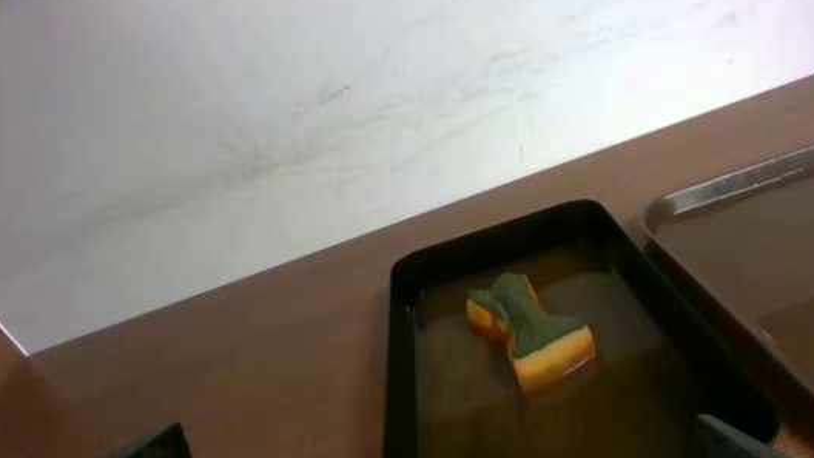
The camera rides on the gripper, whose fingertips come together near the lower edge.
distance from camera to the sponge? Depth: 32.2cm.
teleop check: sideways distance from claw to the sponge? Around 6.9cm right.
